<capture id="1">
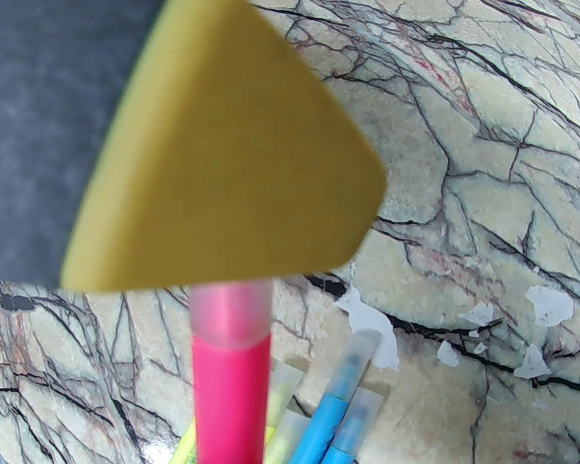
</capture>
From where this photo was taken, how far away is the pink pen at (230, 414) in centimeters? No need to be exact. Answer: 7 cm.
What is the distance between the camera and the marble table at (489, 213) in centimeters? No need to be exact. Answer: 23 cm.
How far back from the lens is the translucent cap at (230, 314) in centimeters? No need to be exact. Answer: 7 cm.
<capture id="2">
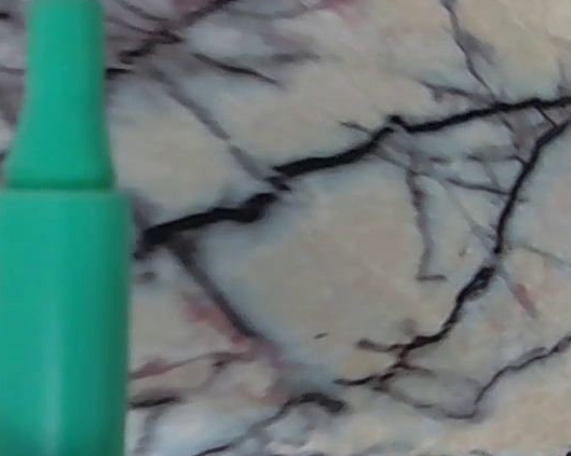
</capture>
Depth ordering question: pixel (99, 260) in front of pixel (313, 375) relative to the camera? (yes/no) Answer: Yes.
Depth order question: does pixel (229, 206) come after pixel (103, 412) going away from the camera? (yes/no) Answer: Yes.
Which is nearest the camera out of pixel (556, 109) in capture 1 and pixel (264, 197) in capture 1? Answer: Pixel (264, 197) in capture 1.
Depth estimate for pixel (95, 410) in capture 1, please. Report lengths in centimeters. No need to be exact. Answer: 23 cm.
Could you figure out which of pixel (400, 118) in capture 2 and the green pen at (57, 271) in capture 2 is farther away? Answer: Pixel (400, 118) in capture 2.
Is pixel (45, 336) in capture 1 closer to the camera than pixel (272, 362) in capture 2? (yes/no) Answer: No.
